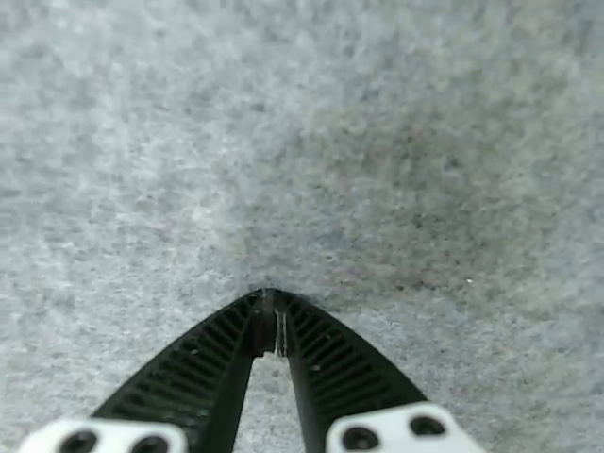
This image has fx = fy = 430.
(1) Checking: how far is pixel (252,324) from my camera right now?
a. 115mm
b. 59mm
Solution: a. 115mm
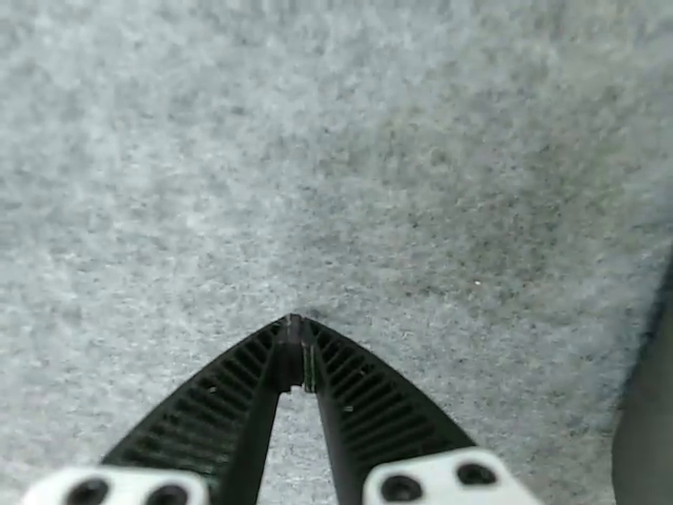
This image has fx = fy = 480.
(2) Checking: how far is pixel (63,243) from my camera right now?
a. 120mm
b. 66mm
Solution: a. 120mm
